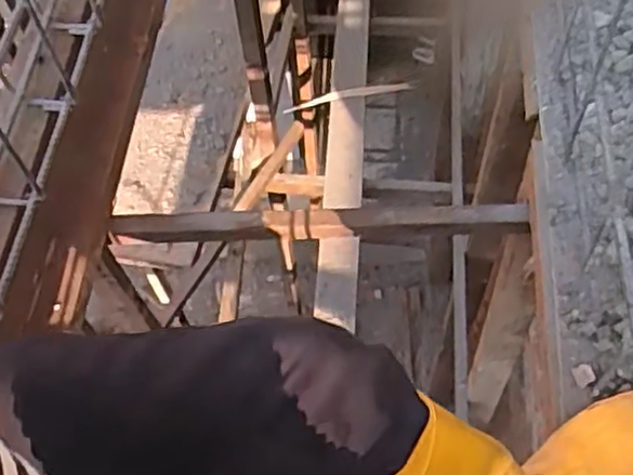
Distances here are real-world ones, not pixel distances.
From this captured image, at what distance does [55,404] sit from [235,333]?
10.0 cm

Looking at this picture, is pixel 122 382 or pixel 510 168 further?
pixel 510 168

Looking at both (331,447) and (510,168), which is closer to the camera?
(331,447)

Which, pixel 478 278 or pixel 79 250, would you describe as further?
pixel 478 278

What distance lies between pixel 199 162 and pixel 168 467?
1.892m

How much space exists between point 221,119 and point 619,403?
175.0 centimetres

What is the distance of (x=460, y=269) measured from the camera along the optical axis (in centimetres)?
209.9

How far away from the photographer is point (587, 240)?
32.75 inches

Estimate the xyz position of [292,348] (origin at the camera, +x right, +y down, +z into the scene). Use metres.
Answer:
(-0.013, 0.061, 0.409)

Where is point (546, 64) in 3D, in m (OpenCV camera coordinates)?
(0.304, -0.228, 0.973)

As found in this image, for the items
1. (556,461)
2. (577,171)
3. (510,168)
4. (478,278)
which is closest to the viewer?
(556,461)

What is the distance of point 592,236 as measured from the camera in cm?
82.6

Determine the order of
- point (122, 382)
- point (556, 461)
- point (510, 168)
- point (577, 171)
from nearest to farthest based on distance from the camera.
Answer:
point (122, 382) → point (556, 461) → point (577, 171) → point (510, 168)

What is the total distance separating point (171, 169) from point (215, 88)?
1.121 ft

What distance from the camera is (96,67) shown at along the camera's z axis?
1044mm

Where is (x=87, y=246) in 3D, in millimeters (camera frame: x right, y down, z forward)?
(-324, 12, 1045)

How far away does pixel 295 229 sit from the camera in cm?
107.0

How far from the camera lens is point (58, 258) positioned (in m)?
1.001

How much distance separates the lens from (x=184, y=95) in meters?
2.434

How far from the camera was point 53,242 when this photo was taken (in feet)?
3.298

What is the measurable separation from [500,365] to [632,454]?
979 mm

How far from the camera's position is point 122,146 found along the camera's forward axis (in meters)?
1.102

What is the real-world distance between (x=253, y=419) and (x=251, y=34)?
1505mm
